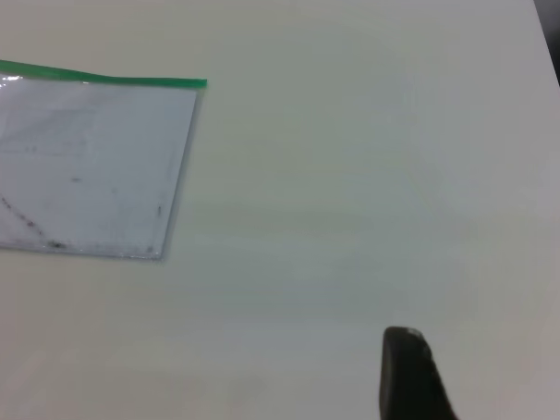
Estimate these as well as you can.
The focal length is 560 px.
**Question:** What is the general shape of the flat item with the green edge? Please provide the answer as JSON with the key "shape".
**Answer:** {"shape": "rectangular"}

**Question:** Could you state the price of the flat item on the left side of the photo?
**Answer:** The price of that item cannot be determined from the photo.

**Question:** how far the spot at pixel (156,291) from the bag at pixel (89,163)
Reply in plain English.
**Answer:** The bag at pixel (89,163) lies at a distance from the spot at pixel (156,291) of about 16.7 centimetres.

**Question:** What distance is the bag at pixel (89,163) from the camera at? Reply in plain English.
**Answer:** From the lens, the bag at pixel (89,163) is about 58.4 centimetres away.

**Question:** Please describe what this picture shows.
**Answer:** The picture shows a flat, greyish item with a green strip along its top edge lying on the left of a plain, pale surface, with a dark gripper finger visible at the bottom right.

